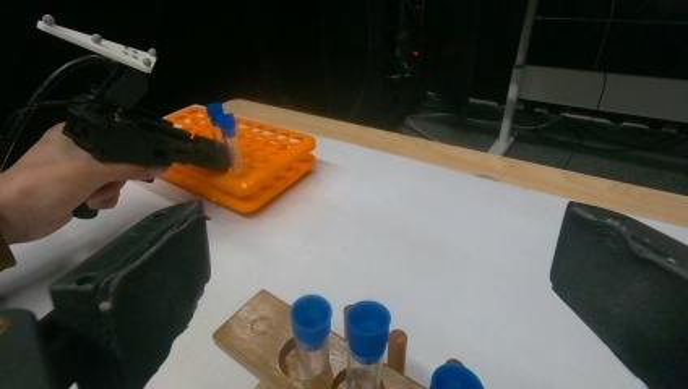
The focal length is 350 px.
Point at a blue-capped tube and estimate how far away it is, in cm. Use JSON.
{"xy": [312, 310], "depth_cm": 14.2}
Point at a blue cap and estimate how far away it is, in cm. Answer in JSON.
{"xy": [369, 318], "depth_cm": 13.2}
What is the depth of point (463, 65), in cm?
163.1
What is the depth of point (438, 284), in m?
0.295
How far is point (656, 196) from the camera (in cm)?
40.0
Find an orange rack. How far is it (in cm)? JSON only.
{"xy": [276, 148], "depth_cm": 41.3}
